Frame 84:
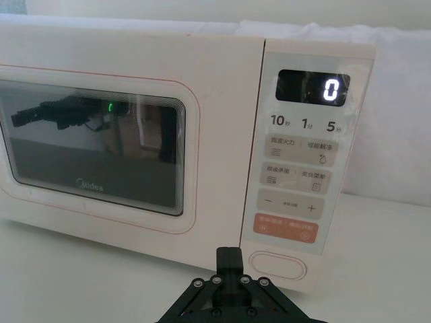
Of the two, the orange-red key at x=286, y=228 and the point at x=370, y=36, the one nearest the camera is the orange-red key at x=286, y=228.
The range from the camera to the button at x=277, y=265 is 0.267 meters.
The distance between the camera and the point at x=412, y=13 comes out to 0.433 meters.
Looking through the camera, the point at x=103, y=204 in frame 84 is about 0.298 meters away.
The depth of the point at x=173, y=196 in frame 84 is 0.275 meters.
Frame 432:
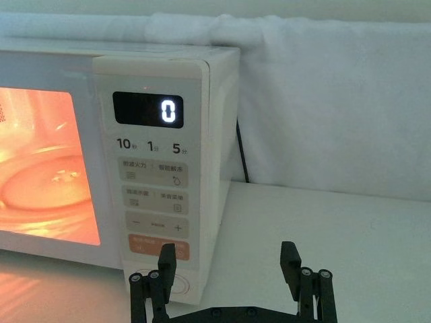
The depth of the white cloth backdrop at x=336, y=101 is 0.436 meters.
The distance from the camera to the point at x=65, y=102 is 0.204 meters.
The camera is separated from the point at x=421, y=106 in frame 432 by 0.416 meters.
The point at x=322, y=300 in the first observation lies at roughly 0.285 meters from the camera.
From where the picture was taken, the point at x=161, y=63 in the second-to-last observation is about 0.225 meters away.
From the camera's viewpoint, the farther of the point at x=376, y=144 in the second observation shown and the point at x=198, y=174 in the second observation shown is the point at x=376, y=144 in the second observation shown.
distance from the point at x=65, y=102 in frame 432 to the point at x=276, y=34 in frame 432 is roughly 0.330 meters
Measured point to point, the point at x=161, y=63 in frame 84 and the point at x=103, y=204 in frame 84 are 0.170 meters apart.
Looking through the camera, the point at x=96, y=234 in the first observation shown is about 0.315 meters away.
